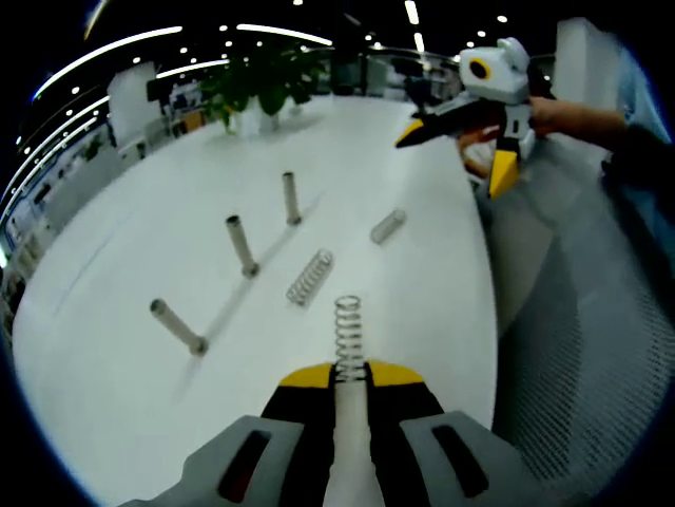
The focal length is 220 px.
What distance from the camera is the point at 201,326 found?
0.151 m

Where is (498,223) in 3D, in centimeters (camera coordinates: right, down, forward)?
(20.1, -4.6, 23.9)

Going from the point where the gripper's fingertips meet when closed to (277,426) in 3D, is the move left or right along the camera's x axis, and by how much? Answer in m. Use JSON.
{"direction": "left", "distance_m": 0.023}

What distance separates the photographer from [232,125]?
1.804 ft

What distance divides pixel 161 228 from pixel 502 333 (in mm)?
437

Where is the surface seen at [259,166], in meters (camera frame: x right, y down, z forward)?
(-0.154, -0.169, 0.367)

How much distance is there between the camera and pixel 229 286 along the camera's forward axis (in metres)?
0.181

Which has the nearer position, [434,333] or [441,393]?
[441,393]

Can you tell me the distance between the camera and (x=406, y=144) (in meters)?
0.249

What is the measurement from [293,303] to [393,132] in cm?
57.4

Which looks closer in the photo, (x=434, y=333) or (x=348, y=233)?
(x=434, y=333)

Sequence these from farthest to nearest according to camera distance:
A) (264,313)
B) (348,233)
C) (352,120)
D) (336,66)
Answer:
(336,66) > (352,120) > (348,233) > (264,313)

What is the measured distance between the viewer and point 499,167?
144mm

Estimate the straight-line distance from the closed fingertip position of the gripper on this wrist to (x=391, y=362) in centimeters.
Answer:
3.9

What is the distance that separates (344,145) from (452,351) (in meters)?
0.443

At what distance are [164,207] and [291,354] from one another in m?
0.344

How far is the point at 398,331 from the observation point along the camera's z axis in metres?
0.155

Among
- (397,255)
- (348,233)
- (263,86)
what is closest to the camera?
(397,255)

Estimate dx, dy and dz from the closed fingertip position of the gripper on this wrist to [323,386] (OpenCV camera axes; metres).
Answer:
(-0.012, -0.007, -0.036)

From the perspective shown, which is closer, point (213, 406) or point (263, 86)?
point (213, 406)

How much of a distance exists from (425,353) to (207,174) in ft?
1.499

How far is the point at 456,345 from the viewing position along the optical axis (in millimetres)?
144

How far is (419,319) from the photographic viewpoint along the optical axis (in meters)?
0.162

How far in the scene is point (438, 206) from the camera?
0.275 m

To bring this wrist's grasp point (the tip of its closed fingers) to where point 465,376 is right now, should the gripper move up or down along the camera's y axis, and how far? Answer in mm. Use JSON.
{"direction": "down", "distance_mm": 25}

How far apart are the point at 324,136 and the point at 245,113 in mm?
261

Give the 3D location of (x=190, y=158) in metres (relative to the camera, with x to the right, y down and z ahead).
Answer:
(-0.417, -0.271, 0.461)
